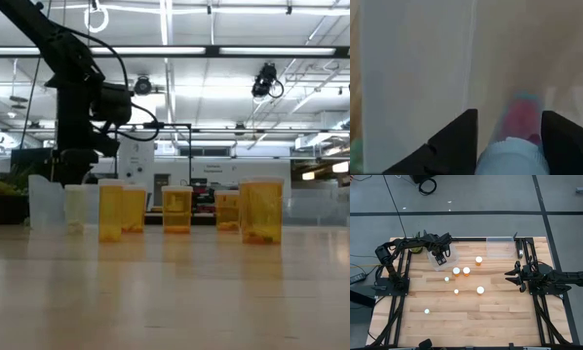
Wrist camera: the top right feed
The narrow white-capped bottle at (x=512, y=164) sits 8.7 cm from the camera.
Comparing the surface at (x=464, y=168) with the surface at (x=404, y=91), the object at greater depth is the surface at (x=404, y=91).
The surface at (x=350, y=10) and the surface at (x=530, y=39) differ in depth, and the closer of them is the surface at (x=530, y=39).
